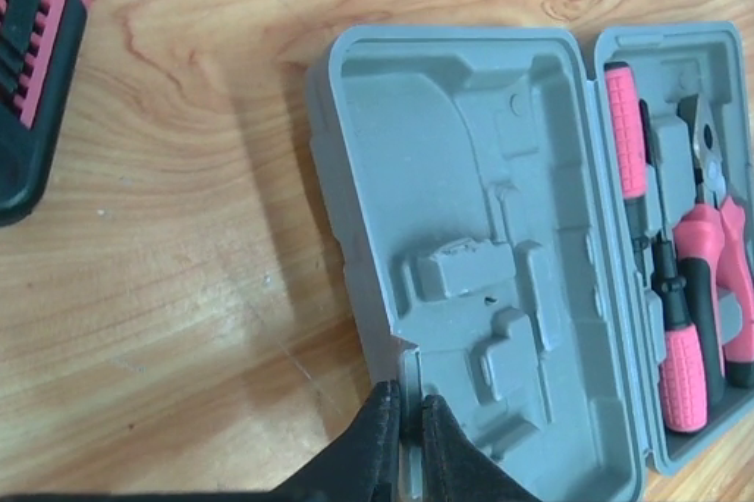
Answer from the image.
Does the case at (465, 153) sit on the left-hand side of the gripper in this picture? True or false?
False.

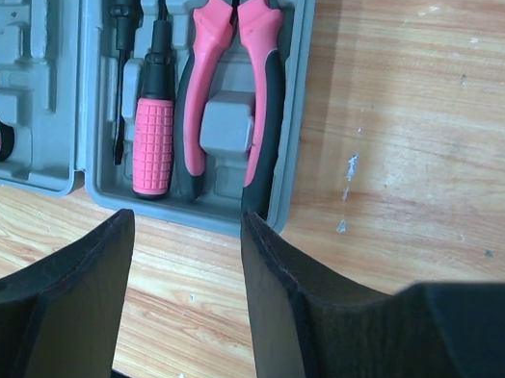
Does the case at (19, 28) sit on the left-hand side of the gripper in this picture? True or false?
True.

